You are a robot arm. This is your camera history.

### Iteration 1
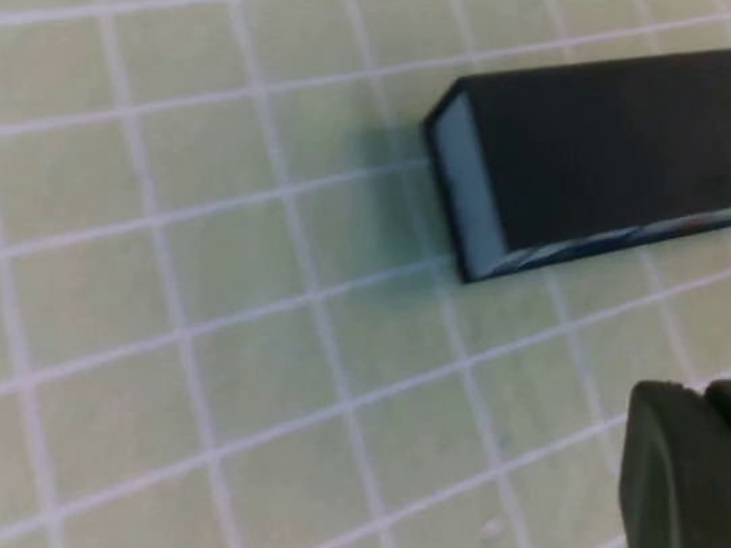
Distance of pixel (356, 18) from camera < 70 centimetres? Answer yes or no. yes
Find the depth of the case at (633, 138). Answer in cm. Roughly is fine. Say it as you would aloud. thirty centimetres
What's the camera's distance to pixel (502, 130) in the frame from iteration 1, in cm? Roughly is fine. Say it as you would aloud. twenty-nine centimetres

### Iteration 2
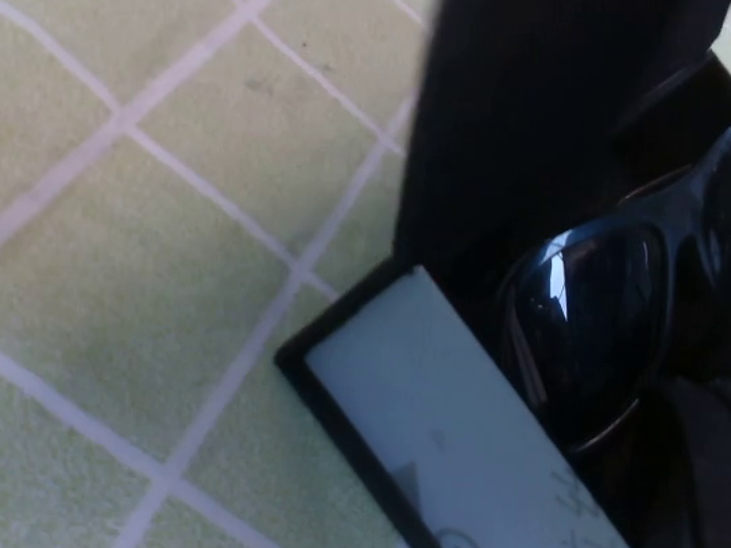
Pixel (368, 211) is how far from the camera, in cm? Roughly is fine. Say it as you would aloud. sixteen centimetres
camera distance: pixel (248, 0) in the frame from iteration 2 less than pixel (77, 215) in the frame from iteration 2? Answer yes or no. no
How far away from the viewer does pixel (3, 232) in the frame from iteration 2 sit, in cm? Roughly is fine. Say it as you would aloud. twelve centimetres
